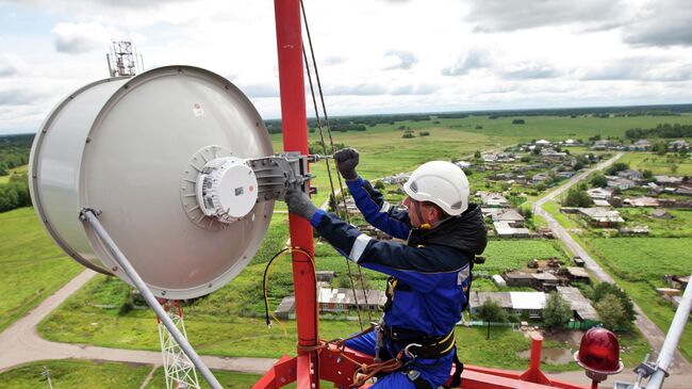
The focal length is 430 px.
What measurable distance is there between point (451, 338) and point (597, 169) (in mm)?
82318

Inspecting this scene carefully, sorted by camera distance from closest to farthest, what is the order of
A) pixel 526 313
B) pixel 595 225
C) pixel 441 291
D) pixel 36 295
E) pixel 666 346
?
pixel 666 346 < pixel 441 291 < pixel 526 313 < pixel 36 295 < pixel 595 225

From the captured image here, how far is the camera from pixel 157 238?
9.67 feet

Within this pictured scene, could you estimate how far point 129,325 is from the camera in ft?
87.8

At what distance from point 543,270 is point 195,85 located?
33.5m

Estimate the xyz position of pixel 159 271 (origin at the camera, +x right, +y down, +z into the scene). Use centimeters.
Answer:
(-133, 55, 304)

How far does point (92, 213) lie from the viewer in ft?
8.43

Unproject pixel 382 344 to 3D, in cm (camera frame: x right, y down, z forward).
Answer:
(32, 132, 375)

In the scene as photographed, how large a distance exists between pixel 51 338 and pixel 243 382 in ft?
44.6

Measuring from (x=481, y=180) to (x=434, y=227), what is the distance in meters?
64.2

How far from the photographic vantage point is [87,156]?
262cm

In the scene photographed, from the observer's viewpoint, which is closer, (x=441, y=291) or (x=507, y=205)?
(x=441, y=291)

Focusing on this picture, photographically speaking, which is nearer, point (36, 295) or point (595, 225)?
point (36, 295)

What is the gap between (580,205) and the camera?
163 feet

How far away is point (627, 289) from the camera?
1145 inches

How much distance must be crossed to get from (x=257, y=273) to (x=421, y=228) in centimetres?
3221

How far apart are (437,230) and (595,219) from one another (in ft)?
156

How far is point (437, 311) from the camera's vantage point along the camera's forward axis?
10.9 ft

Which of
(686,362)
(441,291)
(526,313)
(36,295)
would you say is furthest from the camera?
(36,295)

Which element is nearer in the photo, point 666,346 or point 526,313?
point 666,346

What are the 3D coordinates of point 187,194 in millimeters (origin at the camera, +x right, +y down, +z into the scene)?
(-1111, 0, 2992)

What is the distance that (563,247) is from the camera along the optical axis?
3669 cm

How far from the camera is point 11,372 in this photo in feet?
72.1
